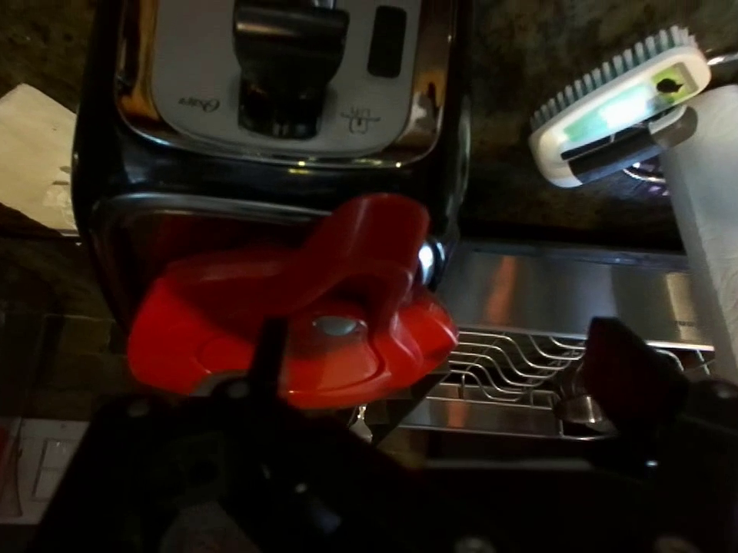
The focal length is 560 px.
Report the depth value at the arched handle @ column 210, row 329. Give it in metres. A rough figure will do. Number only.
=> 0.21
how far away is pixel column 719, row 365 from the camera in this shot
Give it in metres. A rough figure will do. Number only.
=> 0.32
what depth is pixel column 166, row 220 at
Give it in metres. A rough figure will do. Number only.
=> 0.19
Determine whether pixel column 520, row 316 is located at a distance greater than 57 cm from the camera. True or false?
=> false
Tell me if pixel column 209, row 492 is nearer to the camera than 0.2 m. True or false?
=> true
